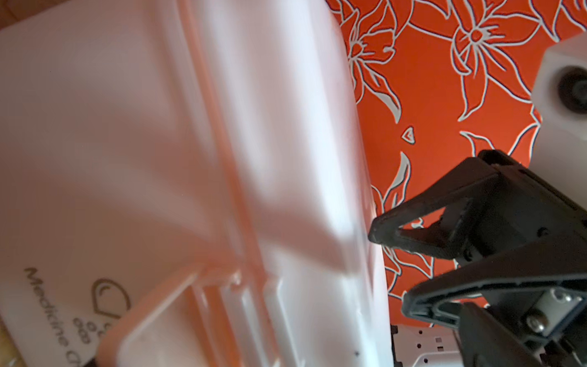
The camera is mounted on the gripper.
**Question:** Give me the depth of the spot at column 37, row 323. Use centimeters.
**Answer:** 12.8 centimeters

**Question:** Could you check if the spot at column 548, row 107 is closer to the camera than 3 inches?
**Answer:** no

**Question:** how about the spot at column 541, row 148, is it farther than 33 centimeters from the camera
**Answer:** no

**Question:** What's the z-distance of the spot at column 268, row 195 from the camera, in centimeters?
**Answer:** 8.2 centimeters

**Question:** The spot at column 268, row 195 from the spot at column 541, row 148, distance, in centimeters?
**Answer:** 14.9 centimeters

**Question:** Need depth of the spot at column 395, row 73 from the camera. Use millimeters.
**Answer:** 688 millimeters

